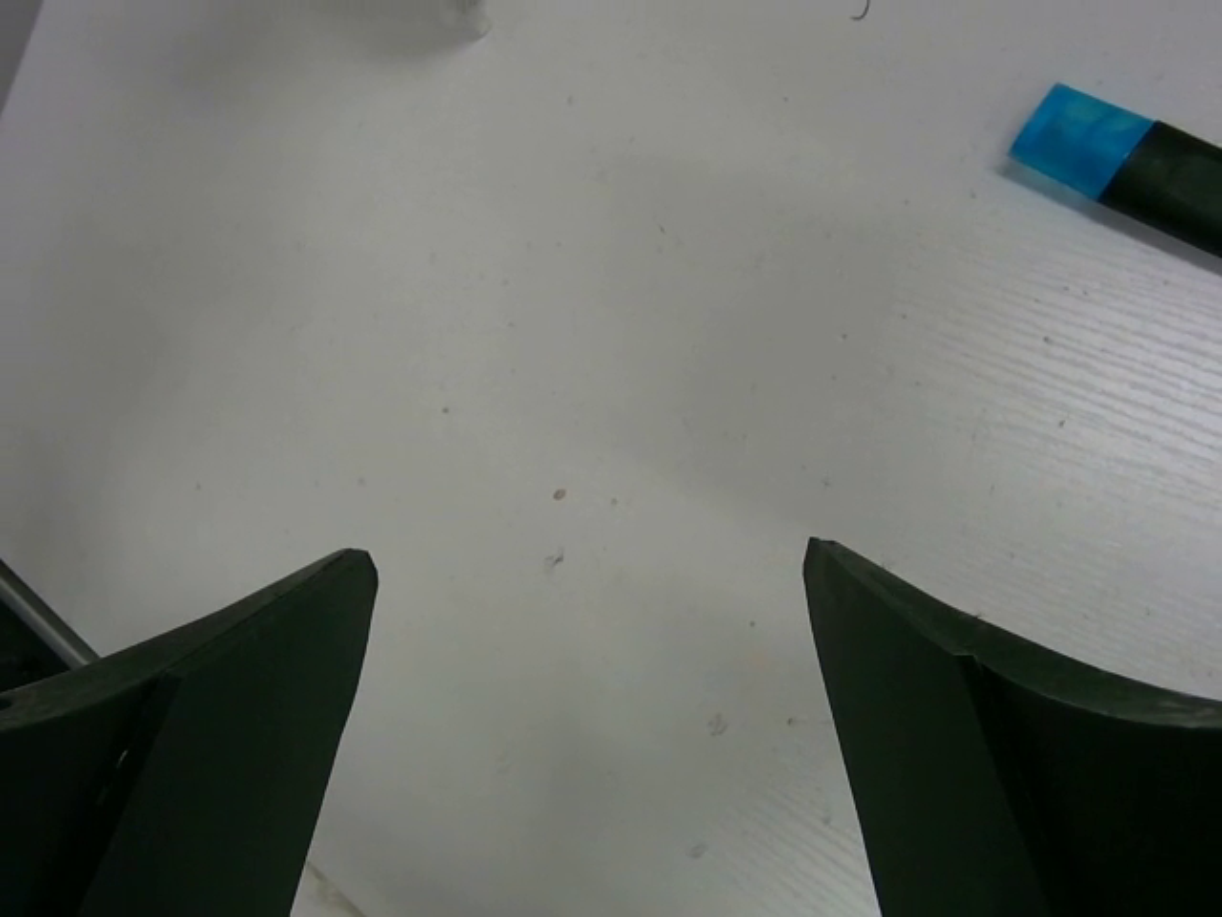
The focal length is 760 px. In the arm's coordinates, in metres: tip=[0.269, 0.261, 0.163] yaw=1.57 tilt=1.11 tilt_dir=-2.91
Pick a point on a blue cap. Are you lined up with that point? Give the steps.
Blue cap: pixel (1079, 138)
Spot straight below the gripper: (761, 581)
Offset right in the image ≈ 0.112 m
Offset up in the image ≈ 0.131 m
Image right, in the arm's axes = (cos(yaw), sin(yaw)) = (cos(1.57), sin(1.57)) = (0.001, 1.000)
Image up, in the arm's axes = (-sin(yaw), cos(yaw)) = (-1.000, 0.001)
Move = offset right × image right + offset up × image up = 0.112 × (0.001, 1.000) + 0.131 × (-1.000, 0.001) = (-0.131, 0.112) m
New position = tip + move = (0.269, 0.261) + (-0.131, 0.112) = (0.138, 0.373) m
Length of the move = √((-0.131)² + 0.112²) = 0.172 m
Lined up (within 0.02 m)? 0.172 ≥ 0.02, so no
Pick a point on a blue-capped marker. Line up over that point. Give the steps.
Blue-capped marker: pixel (1148, 170)
Spot straight below the gripper: (761, 581)
Offset right in the image ≈ 0.128 m
Offset up in the image ≈ 0.117 m
Image right, in the arm's axes = (cos(yaw), sin(yaw)) = (cos(1.57), sin(1.57)) = (0.001, 1.000)
Image up, in the arm's axes = (-sin(yaw), cos(yaw)) = (-1.000, 0.001)
Move = offset right × image right + offset up × image up = 0.128 × (0.001, 1.000) + 0.117 × (-1.000, 0.001) = (-0.117, 0.128) m
New position = tip + move = (0.269, 0.261) + (-0.117, 0.128) = (0.152, 0.389) m
Length of the move = √((-0.117)² + 0.128²) = 0.173 m
Lined up to begin with (within 0.02 m)? 0.173 ≥ 0.02, so no
